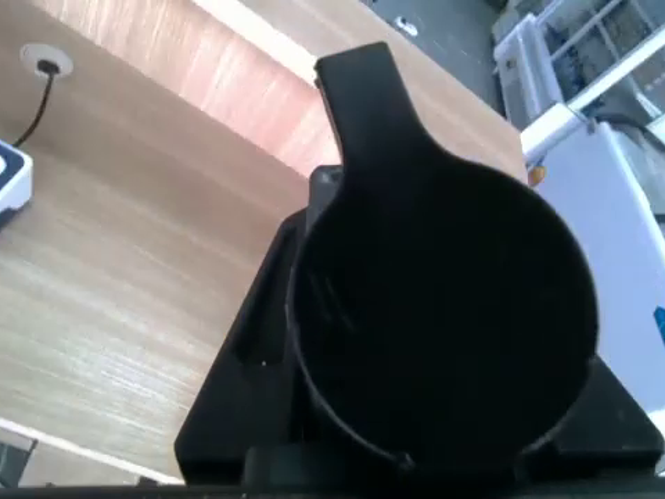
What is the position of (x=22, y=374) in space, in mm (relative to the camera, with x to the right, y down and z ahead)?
(-274, 111, 404)

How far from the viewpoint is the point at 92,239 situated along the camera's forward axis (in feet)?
1.610

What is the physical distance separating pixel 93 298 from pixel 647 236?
2.560m

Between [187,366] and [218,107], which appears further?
[218,107]

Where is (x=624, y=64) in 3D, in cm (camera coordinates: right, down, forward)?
(196.0, -124.5, 297.2)

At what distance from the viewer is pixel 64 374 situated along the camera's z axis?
0.422m

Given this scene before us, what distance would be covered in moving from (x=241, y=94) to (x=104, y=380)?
1.356 feet

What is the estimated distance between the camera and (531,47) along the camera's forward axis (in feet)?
12.293

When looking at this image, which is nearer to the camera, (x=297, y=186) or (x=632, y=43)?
(x=297, y=186)

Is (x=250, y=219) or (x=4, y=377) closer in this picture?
(x=4, y=377)

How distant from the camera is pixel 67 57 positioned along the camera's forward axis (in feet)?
1.887

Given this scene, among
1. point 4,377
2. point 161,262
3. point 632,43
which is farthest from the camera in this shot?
point 632,43

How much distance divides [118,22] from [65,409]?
48.7cm

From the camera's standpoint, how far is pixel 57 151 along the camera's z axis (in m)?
0.513

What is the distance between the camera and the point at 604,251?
241.5 centimetres

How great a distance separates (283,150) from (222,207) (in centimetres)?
16.0

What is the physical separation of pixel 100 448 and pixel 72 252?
7.73 inches

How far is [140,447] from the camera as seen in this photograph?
43.0 centimetres

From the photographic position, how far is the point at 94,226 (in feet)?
1.636

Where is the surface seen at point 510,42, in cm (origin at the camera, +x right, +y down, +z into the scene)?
(162.1, -189.0, 406.7)

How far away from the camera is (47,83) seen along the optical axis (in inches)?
21.40

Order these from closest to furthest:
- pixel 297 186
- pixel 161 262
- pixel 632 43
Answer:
pixel 161 262, pixel 297 186, pixel 632 43

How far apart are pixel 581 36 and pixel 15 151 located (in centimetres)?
415.4
